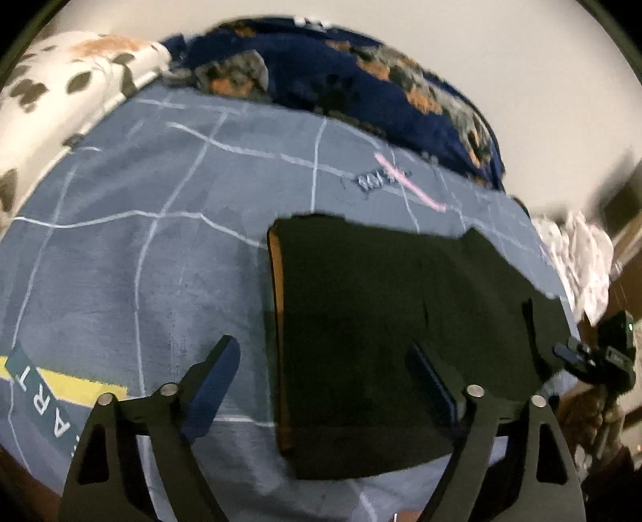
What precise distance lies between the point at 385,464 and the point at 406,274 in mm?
133

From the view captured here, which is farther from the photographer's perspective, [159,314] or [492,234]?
[492,234]

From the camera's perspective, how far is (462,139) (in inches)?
14.83

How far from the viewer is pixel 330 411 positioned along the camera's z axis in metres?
0.117

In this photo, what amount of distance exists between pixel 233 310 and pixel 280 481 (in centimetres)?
10.4

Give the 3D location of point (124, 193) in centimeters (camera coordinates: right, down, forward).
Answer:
(-15.6, -6.1, 14.1)

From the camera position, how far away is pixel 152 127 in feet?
0.602

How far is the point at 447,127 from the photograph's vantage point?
35.7cm

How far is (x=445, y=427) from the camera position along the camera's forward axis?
6.1 centimetres

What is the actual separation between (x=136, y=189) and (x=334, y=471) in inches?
9.26

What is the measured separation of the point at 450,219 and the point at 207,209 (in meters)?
0.310

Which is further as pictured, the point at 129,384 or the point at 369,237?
the point at 369,237

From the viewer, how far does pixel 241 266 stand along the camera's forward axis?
0.502 ft

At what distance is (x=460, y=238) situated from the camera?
0.277 metres

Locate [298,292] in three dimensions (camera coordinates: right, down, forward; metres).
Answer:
(-0.013, 0.012, 0.140)

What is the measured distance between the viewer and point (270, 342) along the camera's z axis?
140 millimetres

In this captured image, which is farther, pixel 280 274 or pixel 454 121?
pixel 454 121
